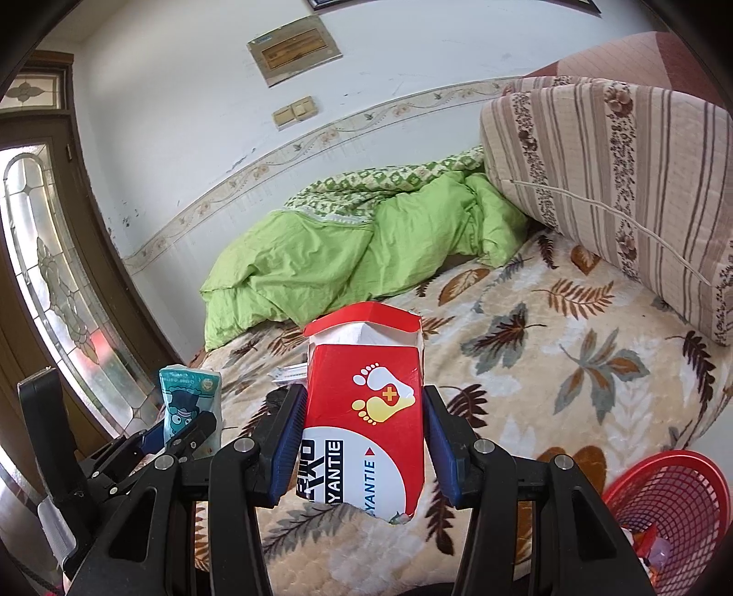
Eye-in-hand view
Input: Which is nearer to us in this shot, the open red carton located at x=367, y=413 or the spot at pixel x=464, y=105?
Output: open red carton located at x=367, y=413
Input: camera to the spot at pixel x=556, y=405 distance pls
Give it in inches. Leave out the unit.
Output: 10.6
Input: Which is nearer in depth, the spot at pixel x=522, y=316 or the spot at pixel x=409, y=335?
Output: spot at pixel x=409, y=335
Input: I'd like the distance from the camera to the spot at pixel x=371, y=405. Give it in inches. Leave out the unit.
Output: 3.9
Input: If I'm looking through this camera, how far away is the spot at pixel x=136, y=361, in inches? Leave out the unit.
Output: 36.5
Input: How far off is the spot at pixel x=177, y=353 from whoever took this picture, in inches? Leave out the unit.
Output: 46.2
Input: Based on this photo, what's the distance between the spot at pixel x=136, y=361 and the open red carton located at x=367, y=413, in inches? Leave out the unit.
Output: 51.1
